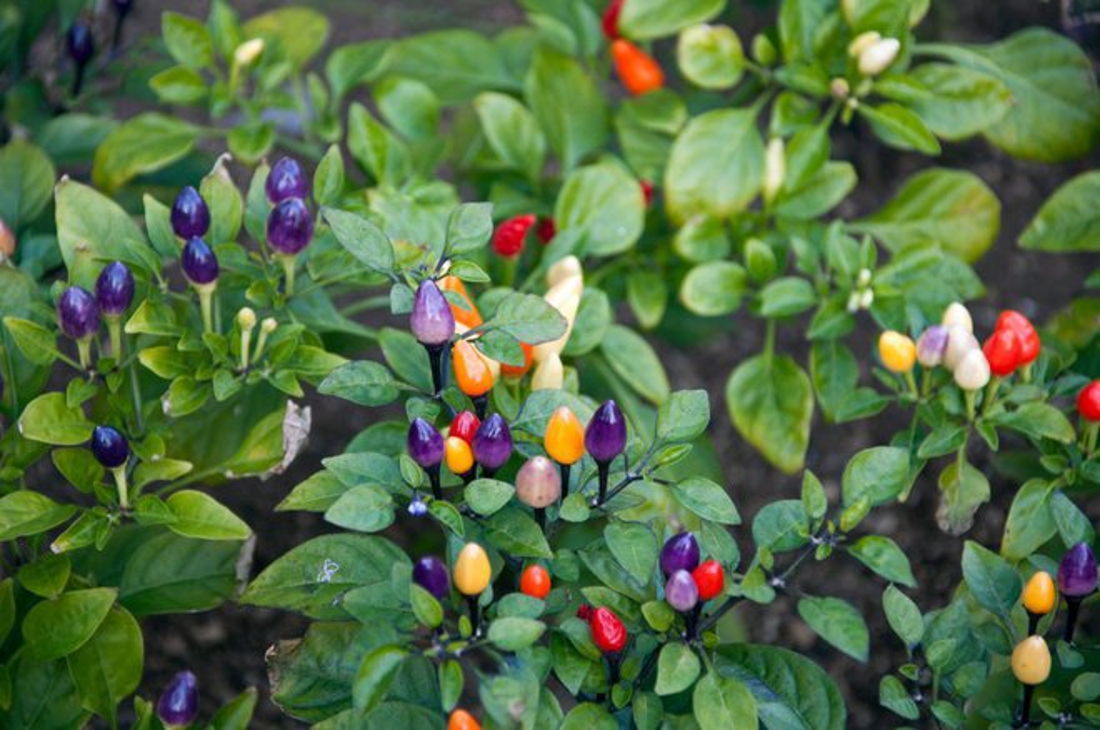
Judging by the image, how wide do you think the purple pepper at (430,315) is?
Maybe 0.5 in.
The purple pepper at (430,315): how long?
0.8 in or so.
What's the green leaf at (772,409)'s width?
About 1.3 in.
Find the distance between the purple pepper at (430,315) and the camera.
22.5 in, roughly.
I'm curious how long the green leaf at (772,409) is.
I'd say 1.9 in.
